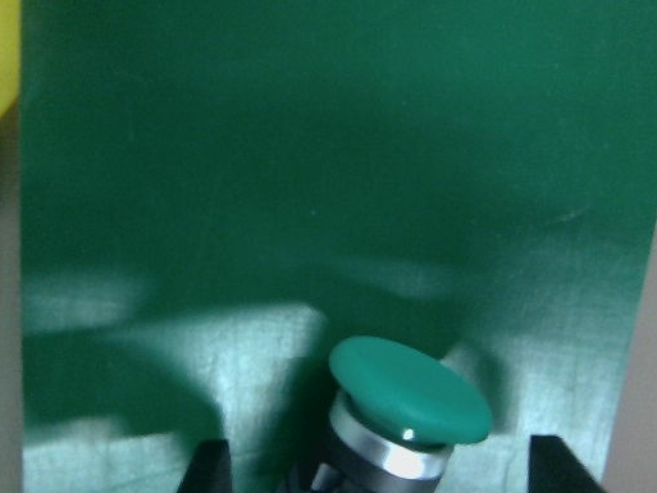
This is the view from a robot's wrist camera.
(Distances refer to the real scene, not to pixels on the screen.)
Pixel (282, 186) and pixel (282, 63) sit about 2.7 cm from each other.
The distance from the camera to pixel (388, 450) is 12.6 cm.
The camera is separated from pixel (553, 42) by 13.5 cm.
